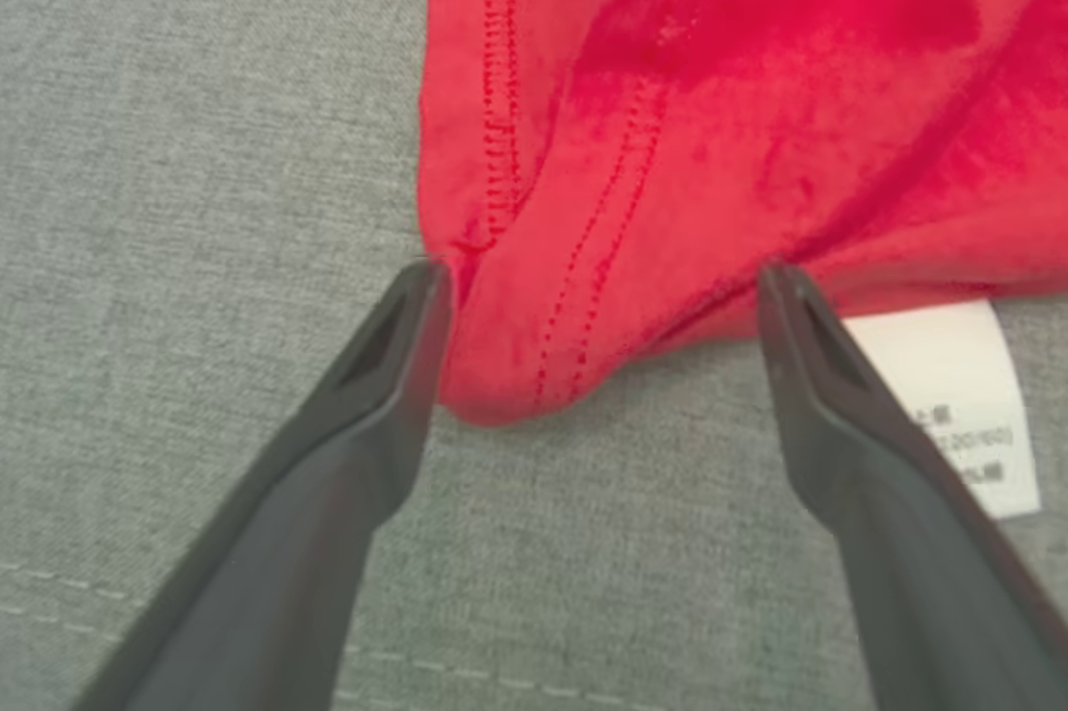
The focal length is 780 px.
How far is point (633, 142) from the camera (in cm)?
12.3
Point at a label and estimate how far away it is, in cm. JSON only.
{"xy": [959, 398], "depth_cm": 10.9}
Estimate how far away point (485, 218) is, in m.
0.122
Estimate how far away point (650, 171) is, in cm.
12.1
